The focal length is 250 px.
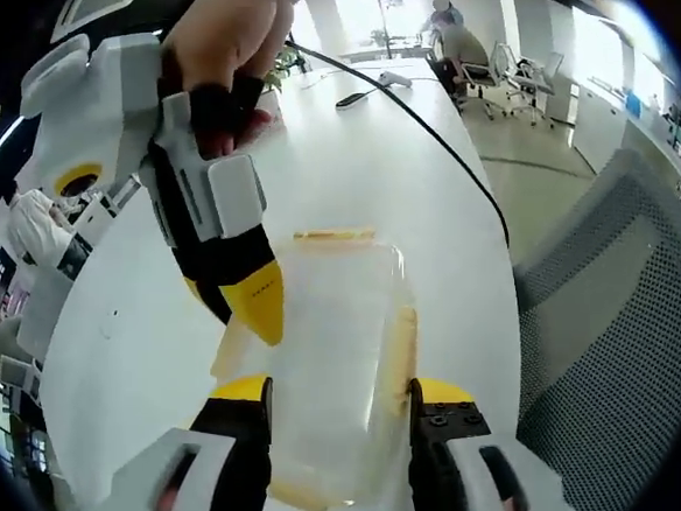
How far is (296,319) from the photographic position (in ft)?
0.751

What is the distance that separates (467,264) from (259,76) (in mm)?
236

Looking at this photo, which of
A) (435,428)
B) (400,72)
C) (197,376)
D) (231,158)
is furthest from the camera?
(400,72)

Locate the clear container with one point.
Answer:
(329, 362)

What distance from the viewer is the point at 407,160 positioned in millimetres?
360

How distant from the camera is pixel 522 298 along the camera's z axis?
0.655ft

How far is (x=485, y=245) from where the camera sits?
232 mm

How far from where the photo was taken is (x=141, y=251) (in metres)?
0.418

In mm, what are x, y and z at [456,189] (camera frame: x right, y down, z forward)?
(154, -89, 296)

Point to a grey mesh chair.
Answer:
[615, 327]

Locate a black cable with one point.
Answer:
[441, 140]

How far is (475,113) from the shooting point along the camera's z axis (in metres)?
2.387

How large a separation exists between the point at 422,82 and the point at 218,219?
92.5cm

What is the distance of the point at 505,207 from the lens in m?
1.392

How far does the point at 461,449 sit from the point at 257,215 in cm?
10.9

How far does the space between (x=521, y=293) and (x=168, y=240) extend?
0.306m

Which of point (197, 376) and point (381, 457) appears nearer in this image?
point (381, 457)

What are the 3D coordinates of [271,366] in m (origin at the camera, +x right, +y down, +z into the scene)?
(-0.063, 0.100, 0.201)

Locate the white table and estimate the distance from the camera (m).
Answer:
[359, 163], 0.382 m

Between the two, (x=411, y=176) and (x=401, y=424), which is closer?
(x=401, y=424)

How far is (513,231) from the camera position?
4.140 ft

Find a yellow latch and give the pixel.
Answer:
(233, 350)
